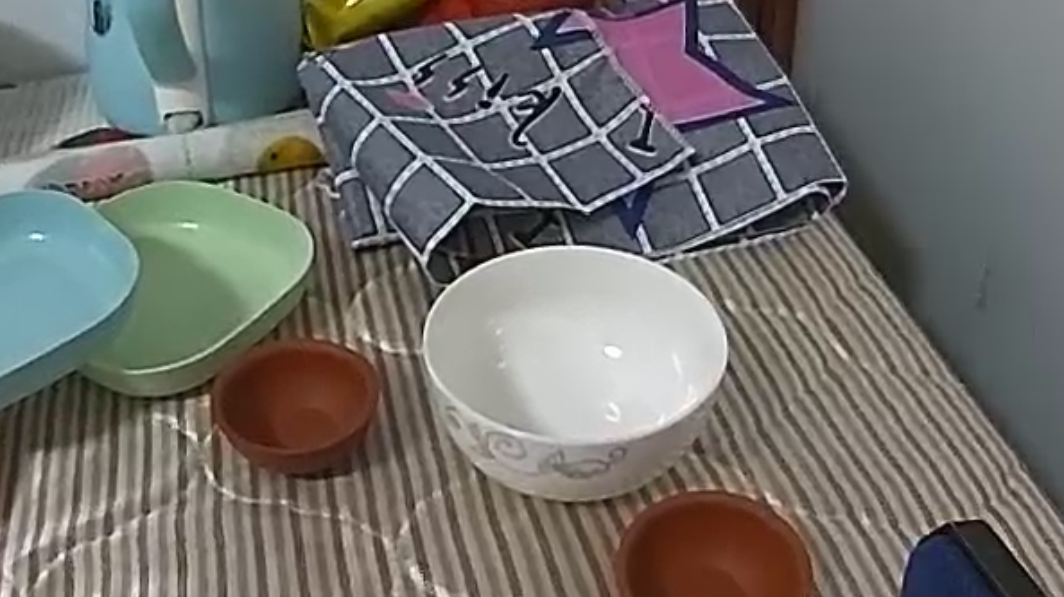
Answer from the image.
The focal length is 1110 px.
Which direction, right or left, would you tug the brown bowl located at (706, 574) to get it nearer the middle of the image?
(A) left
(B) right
A
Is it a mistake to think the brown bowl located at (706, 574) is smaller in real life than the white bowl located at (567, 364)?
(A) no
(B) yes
A
